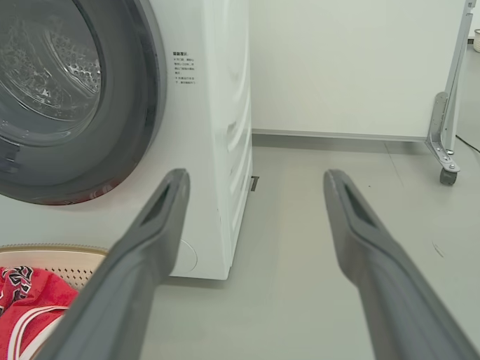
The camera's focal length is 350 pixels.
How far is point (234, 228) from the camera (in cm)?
79.6
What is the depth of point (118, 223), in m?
0.672
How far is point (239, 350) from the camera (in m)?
0.621
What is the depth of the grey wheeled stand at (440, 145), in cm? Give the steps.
Actual size ~ 27.8 cm
Edges: (434, 101), (446, 185)
Size in pixels = sqrt((446 - 434)**2 + (185 - 101)**2) = 85 px
Depth = focal length * actual size / size in pixels = 350 * 27.8 / 85 = 114.5 cm
